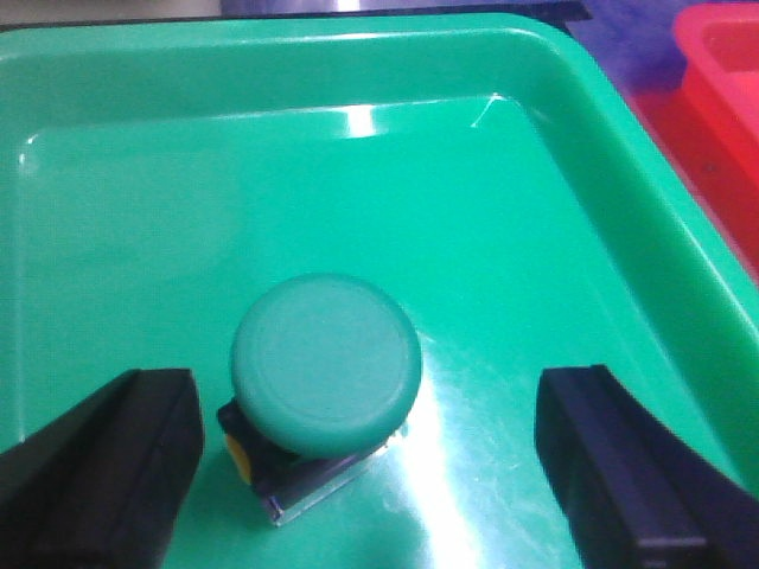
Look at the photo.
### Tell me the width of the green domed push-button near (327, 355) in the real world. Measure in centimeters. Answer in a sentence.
A grasp on the green domed push-button near (327, 355) requires a jaw opening of about 3.7 centimeters.

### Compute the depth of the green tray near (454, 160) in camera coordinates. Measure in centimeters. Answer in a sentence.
Relative to the camera, the green tray near (454, 160) sits at a depth of 25.5 centimeters.

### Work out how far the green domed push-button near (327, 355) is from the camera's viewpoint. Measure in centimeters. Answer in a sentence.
The green domed push-button near (327, 355) is at a depth of 11.5 centimeters.

